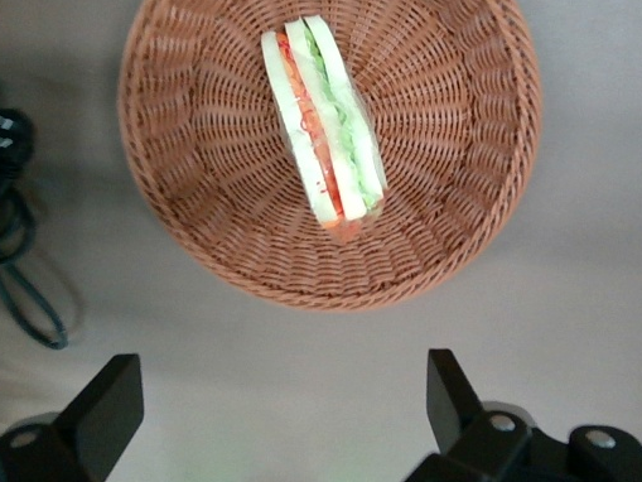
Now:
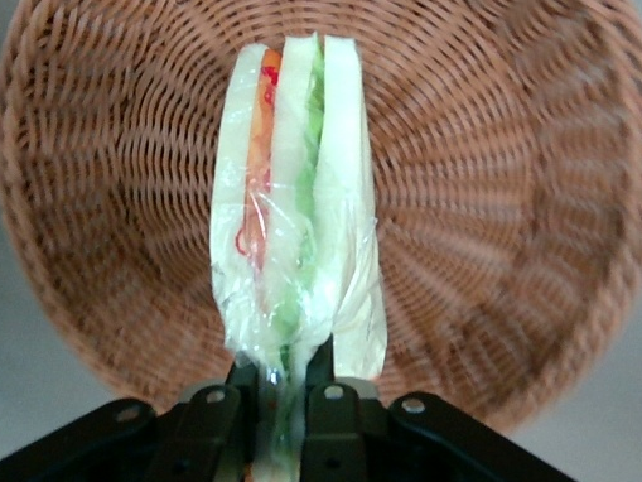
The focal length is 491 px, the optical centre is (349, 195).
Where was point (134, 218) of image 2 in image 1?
[210, 170]
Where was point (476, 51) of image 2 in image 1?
[413, 14]
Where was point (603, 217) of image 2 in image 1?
[508, 105]
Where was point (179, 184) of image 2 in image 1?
[238, 140]
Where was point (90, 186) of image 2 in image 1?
[181, 151]
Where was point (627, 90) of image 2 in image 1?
[503, 25]
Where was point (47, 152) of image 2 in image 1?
[154, 133]
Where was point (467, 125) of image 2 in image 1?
[417, 64]
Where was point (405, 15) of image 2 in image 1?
[364, 0]
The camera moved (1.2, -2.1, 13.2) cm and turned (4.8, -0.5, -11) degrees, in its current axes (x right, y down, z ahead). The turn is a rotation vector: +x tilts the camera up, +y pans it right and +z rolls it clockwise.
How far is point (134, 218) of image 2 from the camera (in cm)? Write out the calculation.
Same point in image 1: (210, 170)
Lens distortion: small
With the camera's turn undone = (210, 170) rotated by (-4.8, 0.5, 11) degrees = (218, 185)
Shift in x = 218 - 134 = 84 px
Pixels from centre = 218 - 349 = -131 px
Depth = (focal length × move right - pixels from centre × move ahead) / shift = (491 × 1.2 - (-131) × 13.2) / 84 = (589.2 - (-1729.2)) / 84 = 2318.4 / 84 = 27.6 cm
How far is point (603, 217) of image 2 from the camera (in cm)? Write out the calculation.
Same point in image 1: (508, 105)
Lens distortion: small
With the camera's turn undone = (508, 105) rotated by (-4.8, 0.5, 11) degrees = (522, 179)
Shift in x = 522 - 603 = -81 px
Pixels from centre = 522 - 349 = 173 px
Depth = (focal length × move right - pixels from centre × move ahead) / shift = (491 × 1.2 - 173 × 13.2) / (-81) = (589.2 - 2283.6) / (-81) = -1694.4 / (-81) = 20.9 cm
